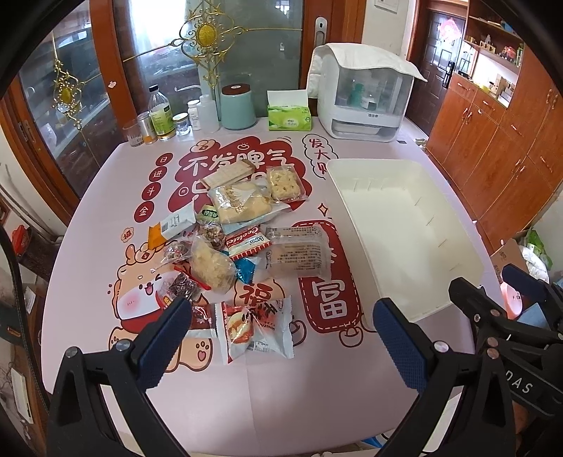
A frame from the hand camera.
Q: Please tell me the depth of point (155, 146) as seen from the camera.
A: 58.3cm
Q: Please tell me the depth of point (279, 346) as seen from the camera.
A: 24.8cm
Q: Please tell me the depth of point (207, 241) as seen from the camera.
A: 33.1cm
Q: Please tell me the depth of point (360, 349) as seen from the camera.
A: 28.2cm
Q: Please tell me the depth of point (427, 309) as seen from the camera.
A: 30.8cm
Q: Please tell me the depth of point (302, 134) as seen from the camera.
A: 59.7cm
